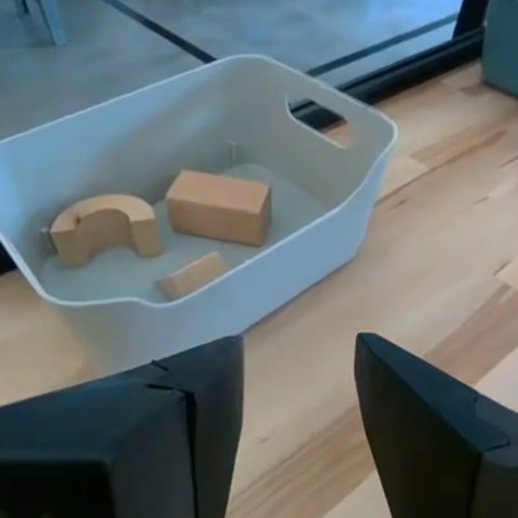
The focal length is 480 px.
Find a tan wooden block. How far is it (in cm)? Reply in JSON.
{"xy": [221, 206], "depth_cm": 28.9}
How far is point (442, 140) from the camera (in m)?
0.387
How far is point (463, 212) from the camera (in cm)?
32.8
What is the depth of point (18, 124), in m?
2.020
